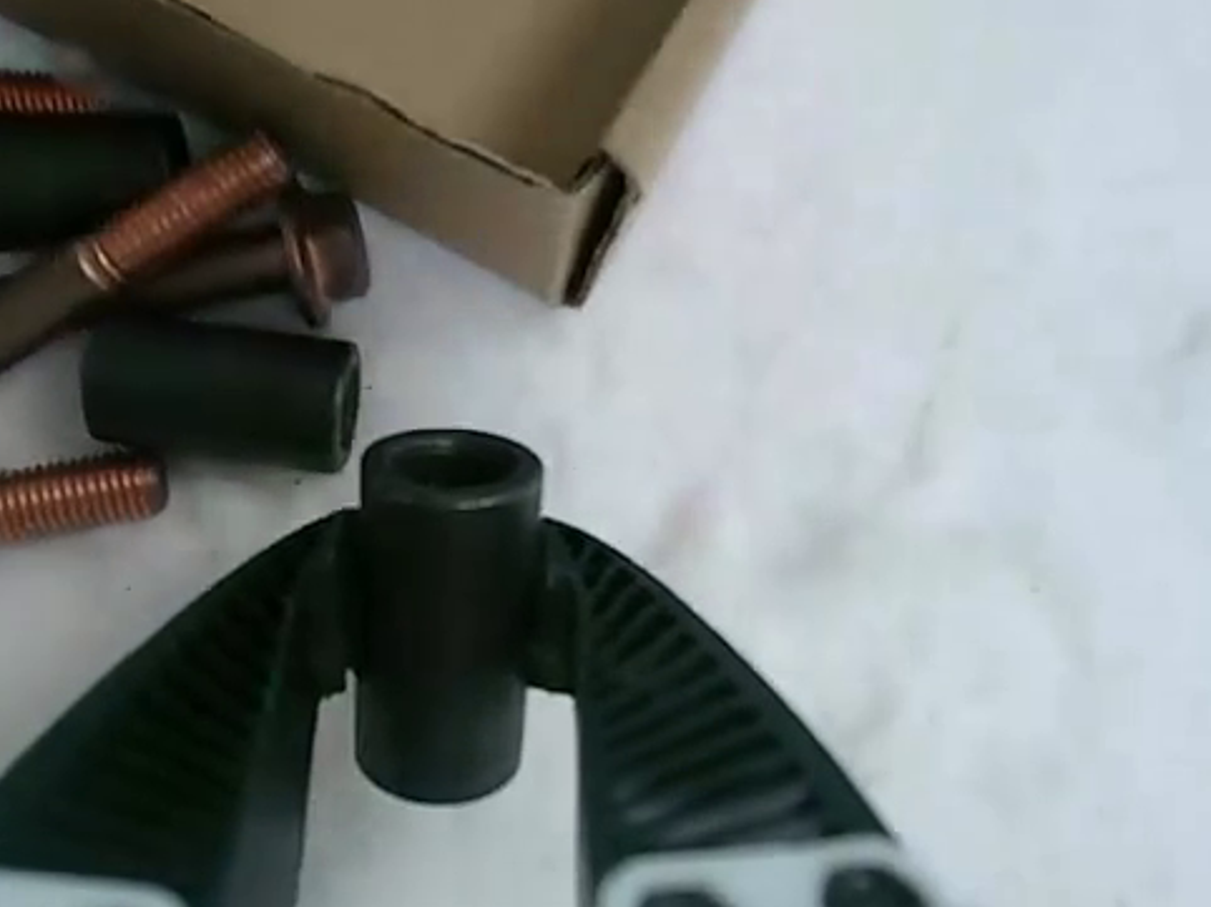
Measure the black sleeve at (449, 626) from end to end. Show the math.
Actual span ≈ 4.2 cm
Opposite edges: (449, 430), (449, 802)
Span in the image = 802 - 430 = 372 px
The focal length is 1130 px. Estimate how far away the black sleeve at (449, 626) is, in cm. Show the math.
Distance = focal length · actual span / span in the image = 1130 · 4.2 / 372 = 12.8 cm
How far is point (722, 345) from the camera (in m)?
0.173
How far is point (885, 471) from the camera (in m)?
0.168
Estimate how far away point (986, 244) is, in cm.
18.0
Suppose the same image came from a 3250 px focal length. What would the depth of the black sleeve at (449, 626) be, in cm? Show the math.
Distance = focal length · actual span / span in the image = 3250 · 4.2 / 372 = 36.7 cm
